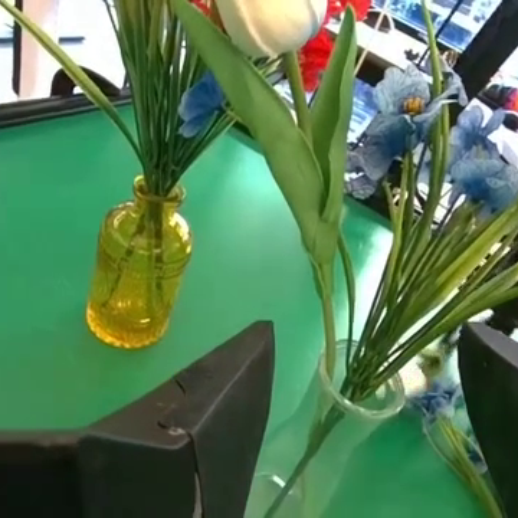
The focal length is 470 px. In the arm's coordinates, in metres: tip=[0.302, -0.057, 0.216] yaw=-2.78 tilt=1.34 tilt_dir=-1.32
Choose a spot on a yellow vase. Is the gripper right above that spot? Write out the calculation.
Yellow vase: at (141, 278)
Spot straight below the gripper: below the image
Offset right in the image ≈ -0.068 m
Offset up in the image ≈ 0.182 m
Image right, in the arm's axes = (cos(yaw), sin(yaw)) = (cos(-2.78), sin(-2.78)) = (-0.935, -0.354)
Image up, in the arm's axes = (-sin(yaw), cos(yaw)) = (0.354, -0.935)
Move = offset right * image right + offset up * image up = -0.068 * (-0.935, -0.354) + 0.182 * (0.354, -0.935) = (0.128, -0.146) m
Goal = tip + move = (0.302, -0.057) + (0.128, -0.146) = (0.430, -0.203) m
Distance to move = sqrt(0.128^2 + (-0.146)^2) = 0.194 m
Lined up (within 0.02 m)? 0.194 >= 0.02, so no
